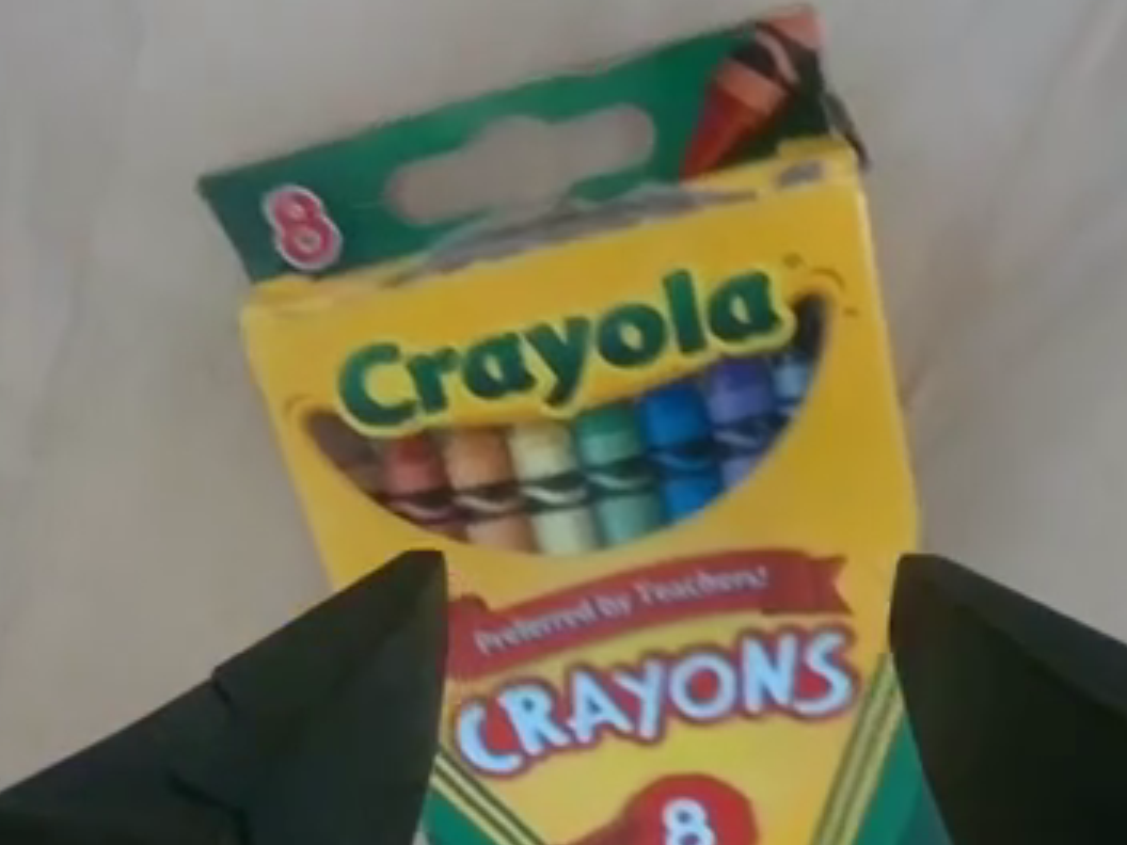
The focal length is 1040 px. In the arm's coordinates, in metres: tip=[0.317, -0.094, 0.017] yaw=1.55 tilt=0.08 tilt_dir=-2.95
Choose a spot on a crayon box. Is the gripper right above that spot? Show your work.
Crayon box: at (597, 504)
Going straight down, the gripper lands at: (668, 595)
Offset right in the picture: about -0.008 m
Offset up in the picture: about 0.010 m
Picture right, in the arm's axes = (cos(yaw), sin(yaw)) = (cos(1.55), sin(1.55)) = (0.021, 1.000)
Picture up, in the arm's axes = (-sin(yaw), cos(yaw)) = (-1.000, 0.021)
Move = offset right * picture right + offset up * picture up = -0.008 * (0.021, 1.000) + 0.010 * (-1.000, 0.021) = (-0.010, -0.008) m
Target = tip + move = (0.317, -0.094) + (-0.010, -0.008) = (0.307, -0.102) m
Distance to move = sqrt((-0.010)^2 + (-0.008)^2) = 0.013 m
Lined up (within 0.02 m)? 0.013 < 0.02, so yes
